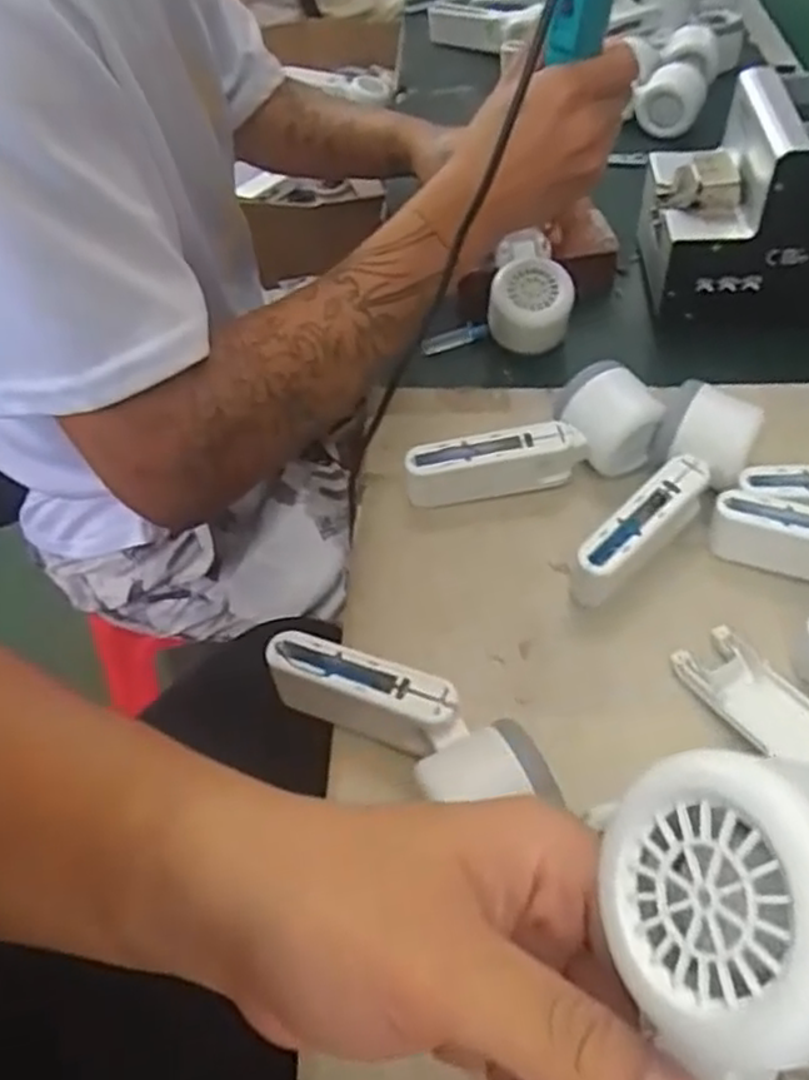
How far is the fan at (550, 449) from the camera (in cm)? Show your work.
Edge pixels: (413, 505), (653, 395)
True size: about 16.6 cm
Size in the image = sqrt((653 - 413)^2 + (505 - 395)^2) = 264 px
Focal length: about 860 px
Distance from the camera = focal length * true size / size in the image = 860 * 16.6 / 264 = 54.1 cm
